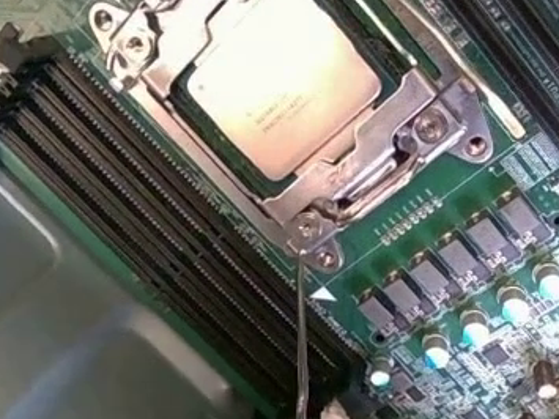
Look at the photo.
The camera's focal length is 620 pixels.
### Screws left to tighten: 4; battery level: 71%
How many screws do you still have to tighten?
You still have 4 screws to tighten.

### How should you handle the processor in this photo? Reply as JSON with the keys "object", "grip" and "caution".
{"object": "processor", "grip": "release the metal frame first, then hold it lightly by its edges", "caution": "avoid static and do not touch the contacts underneath"}

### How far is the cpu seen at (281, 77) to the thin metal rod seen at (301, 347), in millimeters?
Around 87 millimetres.

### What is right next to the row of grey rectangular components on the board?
A row of round, pale-topped components.

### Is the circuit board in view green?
Yes, the circuit board is green.

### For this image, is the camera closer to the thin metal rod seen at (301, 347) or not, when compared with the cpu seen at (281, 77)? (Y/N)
N.

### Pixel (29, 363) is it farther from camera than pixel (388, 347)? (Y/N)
N.

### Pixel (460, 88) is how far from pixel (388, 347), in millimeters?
The distance is about 88 millimetres.

